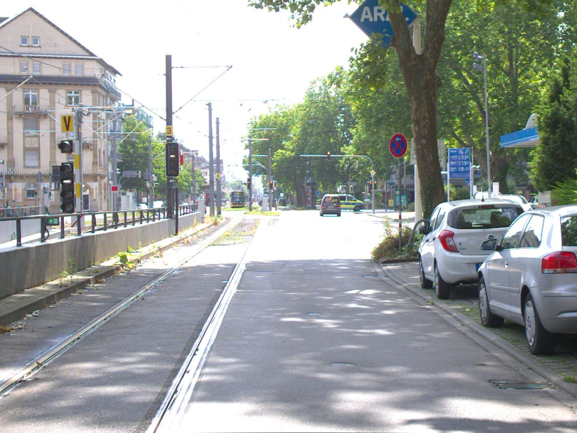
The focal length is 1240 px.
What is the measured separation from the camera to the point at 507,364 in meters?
11.5

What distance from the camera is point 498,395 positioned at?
965cm

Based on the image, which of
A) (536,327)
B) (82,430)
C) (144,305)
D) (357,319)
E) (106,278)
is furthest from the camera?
(106,278)

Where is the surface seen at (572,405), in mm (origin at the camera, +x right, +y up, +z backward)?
(2133, -1411, -9282)

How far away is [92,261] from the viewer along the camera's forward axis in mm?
24389

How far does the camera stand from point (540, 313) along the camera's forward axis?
12.0 meters

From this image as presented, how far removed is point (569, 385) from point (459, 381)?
0.91m

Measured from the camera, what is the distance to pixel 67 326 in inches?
588

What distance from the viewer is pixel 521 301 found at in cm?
1278

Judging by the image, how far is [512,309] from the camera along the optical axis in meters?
13.4

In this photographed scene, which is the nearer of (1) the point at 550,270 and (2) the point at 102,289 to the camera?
(1) the point at 550,270

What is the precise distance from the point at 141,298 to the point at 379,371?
8949 millimetres

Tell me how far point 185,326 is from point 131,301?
393 cm

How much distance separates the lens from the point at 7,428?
8.25m

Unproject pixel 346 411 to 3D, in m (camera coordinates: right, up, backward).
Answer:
(0.42, -1.39, -8.90)

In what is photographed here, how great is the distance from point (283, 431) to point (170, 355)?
13.4ft

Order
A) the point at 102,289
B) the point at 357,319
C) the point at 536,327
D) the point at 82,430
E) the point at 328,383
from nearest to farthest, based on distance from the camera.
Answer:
the point at 82,430
the point at 328,383
the point at 536,327
the point at 357,319
the point at 102,289

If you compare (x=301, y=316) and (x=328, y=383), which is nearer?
(x=328, y=383)

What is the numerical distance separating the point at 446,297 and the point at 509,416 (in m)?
10.3

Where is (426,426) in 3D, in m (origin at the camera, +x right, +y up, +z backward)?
(0.93, -1.41, -8.36)

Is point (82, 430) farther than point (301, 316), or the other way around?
point (301, 316)

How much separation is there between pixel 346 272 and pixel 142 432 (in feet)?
59.2

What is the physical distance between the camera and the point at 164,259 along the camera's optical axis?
30808mm
